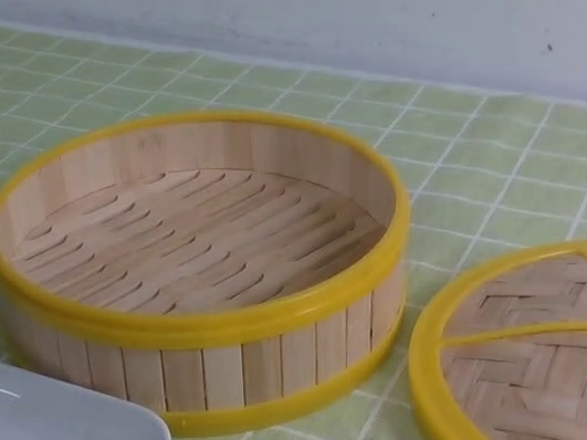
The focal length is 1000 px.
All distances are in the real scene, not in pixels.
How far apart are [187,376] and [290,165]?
156 mm

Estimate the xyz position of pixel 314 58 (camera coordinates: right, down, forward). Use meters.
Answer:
(0.014, -0.120, 0.766)

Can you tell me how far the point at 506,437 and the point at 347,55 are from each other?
1.339 feet

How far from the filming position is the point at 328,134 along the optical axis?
51.0 cm

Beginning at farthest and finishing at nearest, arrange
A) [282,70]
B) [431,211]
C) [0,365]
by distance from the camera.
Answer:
[282,70] → [431,211] → [0,365]

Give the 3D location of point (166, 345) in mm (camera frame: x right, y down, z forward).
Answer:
(-51, 51, 400)

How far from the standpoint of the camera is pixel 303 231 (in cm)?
49.0

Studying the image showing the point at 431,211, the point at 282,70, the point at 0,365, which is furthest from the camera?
the point at 282,70

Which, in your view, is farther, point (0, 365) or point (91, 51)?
point (91, 51)

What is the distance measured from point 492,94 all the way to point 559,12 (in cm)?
6.6

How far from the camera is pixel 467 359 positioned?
44.9 cm

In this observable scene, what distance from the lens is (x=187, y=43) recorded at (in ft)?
2.625

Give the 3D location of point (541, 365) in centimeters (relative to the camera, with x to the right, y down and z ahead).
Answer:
(10.3, 6.1, 43.7)

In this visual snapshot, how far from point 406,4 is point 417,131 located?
0.335 ft

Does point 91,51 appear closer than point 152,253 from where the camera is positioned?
No

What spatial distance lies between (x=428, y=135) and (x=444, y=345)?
237mm

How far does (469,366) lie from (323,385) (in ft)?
0.206

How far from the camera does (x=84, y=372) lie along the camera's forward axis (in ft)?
1.379

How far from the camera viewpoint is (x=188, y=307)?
437 millimetres

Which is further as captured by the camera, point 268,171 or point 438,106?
point 438,106

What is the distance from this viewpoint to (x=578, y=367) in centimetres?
43.0

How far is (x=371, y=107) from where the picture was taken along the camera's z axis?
0.706 meters

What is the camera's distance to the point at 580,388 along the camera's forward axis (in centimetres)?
42.0
